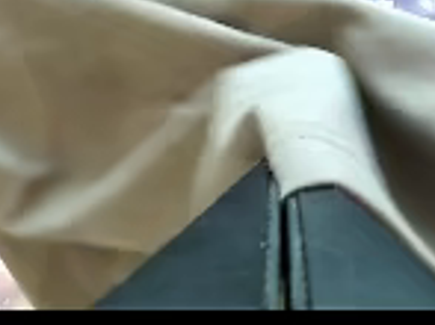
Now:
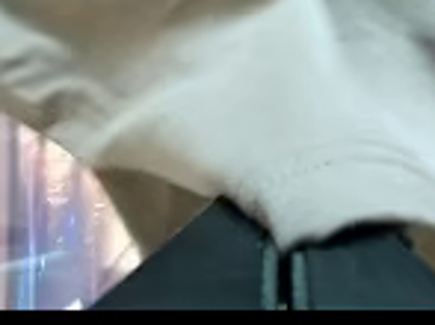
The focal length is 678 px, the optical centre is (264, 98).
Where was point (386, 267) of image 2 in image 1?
on the gripper
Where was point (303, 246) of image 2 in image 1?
on the gripper
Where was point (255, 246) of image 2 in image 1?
on the gripper
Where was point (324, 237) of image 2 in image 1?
on the gripper
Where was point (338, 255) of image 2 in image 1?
on the gripper
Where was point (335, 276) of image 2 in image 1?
on the gripper
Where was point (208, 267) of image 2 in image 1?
on the gripper
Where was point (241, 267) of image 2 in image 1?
on the gripper
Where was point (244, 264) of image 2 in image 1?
on the gripper
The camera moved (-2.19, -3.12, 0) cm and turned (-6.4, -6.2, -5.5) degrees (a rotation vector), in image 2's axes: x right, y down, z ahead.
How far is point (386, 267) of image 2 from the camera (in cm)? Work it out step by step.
Match in image 1: it moves with the camera, so can't triangulate
Depth ≈ 10.9 cm
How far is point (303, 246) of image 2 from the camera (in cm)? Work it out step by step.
Match in image 1: it moves with the camera, so can't triangulate
Depth ≈ 12.4 cm
